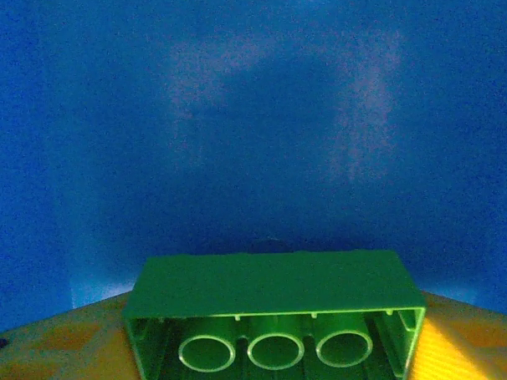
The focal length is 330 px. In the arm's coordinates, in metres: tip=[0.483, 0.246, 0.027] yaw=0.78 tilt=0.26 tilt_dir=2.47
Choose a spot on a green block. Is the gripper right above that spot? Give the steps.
Green block: pixel (240, 294)
Going straight down, the gripper lands at: (273, 304)
Offset right in the image ≈ -0.007 m
Offset up in the image ≈ 0.014 m
Image right, in the arm's axes = (cos(yaw), sin(yaw)) = (cos(0.78), sin(0.78)) = (0.711, 0.703)
Image up, in the arm's axes = (-sin(yaw), cos(yaw)) = (-0.703, 0.711)
Move = offset right × image right + offset up × image up = -0.007 × (0.711, 0.703) + 0.014 × (-0.703, 0.711) = (-0.015, 0.005) m
New position = tip + move = (0.483, 0.246) + (-0.015, 0.005) = (0.468, 0.251) m
Distance to move = √((-0.015)² + 0.005²) = 0.016 m
Lined up (within 0.02 m)? 0.016 < 0.02, so yes
